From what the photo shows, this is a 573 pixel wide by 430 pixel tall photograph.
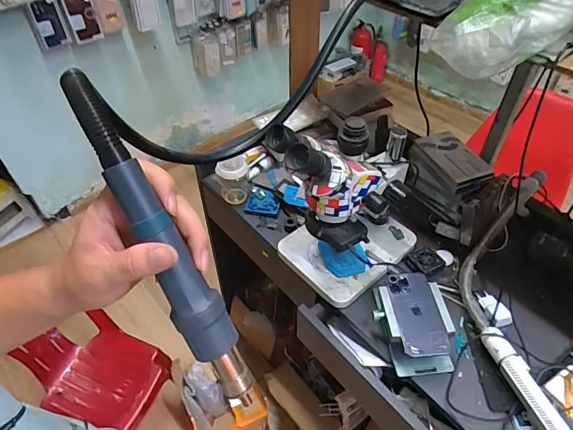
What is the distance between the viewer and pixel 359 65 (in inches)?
84.13

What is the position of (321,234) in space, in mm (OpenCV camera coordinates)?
(63, 36, 735)

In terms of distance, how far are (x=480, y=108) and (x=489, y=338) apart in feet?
6.065

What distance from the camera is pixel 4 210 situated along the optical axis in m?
1.911

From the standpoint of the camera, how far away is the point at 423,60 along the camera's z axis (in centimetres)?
218.0

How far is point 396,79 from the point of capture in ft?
8.044

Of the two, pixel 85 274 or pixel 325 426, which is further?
pixel 325 426

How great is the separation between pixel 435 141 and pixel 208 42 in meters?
1.470

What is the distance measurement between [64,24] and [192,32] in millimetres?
595

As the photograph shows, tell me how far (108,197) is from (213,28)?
6.075ft

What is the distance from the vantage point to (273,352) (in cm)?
133.1

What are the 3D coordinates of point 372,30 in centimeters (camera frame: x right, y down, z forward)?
(47.6, -102.0, 222.8)

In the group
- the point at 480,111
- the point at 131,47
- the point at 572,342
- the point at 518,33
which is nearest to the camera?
the point at 518,33

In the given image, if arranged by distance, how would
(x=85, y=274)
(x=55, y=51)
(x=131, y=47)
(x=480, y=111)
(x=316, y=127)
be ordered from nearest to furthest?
1. (x=85, y=274)
2. (x=316, y=127)
3. (x=55, y=51)
4. (x=131, y=47)
5. (x=480, y=111)

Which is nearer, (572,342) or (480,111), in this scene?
(572,342)

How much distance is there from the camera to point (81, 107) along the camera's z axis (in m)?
0.286

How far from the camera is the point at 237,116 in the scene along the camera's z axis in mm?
2287

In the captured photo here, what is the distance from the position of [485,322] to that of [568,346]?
0.503 feet

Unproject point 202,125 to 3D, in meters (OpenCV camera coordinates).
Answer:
(-0.463, -0.493, 2.219)

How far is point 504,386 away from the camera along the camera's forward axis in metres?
0.662

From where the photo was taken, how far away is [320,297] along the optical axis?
80.4cm

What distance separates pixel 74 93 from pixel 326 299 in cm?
59.6

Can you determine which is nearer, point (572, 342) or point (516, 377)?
point (516, 377)
